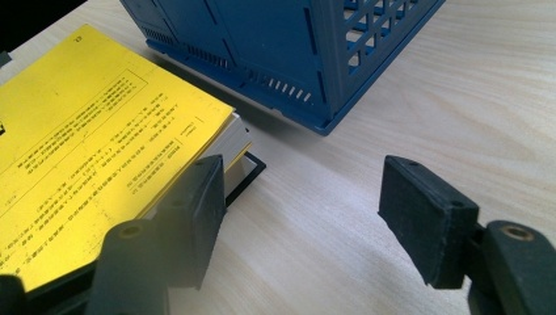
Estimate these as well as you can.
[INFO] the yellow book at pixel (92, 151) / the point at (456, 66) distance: 22.6 cm
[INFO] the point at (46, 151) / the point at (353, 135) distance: 17.9 cm
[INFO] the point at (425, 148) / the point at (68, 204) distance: 18.5 cm
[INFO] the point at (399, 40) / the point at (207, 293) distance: 20.4 cm
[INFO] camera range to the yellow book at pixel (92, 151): 14.7 cm
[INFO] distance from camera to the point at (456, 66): 18.7 cm
